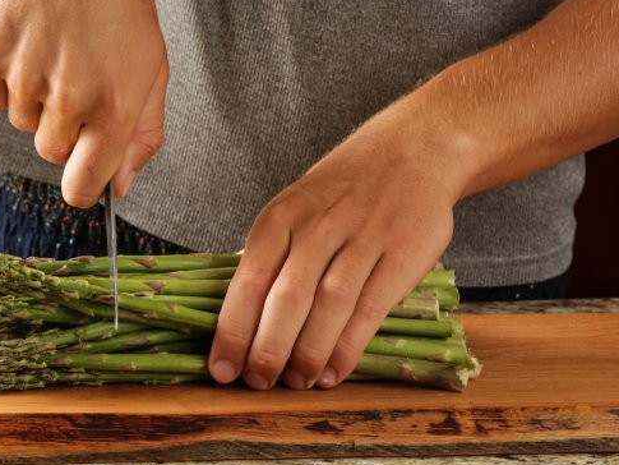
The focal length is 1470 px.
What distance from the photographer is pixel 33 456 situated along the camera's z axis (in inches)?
43.5

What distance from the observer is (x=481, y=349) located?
4.42ft

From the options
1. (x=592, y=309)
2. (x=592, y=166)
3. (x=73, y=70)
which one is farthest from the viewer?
(x=592, y=166)

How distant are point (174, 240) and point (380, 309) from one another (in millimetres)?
412

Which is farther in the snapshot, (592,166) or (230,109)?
(592,166)

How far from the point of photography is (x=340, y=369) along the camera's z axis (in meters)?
1.23

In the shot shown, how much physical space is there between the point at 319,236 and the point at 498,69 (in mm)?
297

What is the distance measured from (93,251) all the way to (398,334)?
1.53 ft

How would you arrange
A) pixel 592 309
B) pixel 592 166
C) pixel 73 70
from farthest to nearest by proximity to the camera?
1. pixel 592 166
2. pixel 592 309
3. pixel 73 70

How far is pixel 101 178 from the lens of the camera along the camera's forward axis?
1144 millimetres

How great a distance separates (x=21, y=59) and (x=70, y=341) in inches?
10.1

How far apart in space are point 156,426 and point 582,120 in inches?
22.2

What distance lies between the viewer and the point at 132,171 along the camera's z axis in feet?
4.03

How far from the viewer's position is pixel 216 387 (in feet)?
4.02

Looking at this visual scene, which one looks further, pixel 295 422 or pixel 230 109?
pixel 230 109

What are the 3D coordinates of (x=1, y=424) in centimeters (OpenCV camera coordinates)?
(-23, 15, 111)

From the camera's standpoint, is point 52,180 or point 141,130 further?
point 52,180

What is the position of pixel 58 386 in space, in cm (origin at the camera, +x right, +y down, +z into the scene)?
(-21, 13, 121)

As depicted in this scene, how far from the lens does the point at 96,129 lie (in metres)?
1.13

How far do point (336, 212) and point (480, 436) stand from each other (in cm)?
23

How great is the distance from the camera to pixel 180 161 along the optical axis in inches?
62.4

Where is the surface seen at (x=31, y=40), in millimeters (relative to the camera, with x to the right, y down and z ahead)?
(-210, -145, 1097)

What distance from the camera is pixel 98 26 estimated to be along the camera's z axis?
43.3 inches
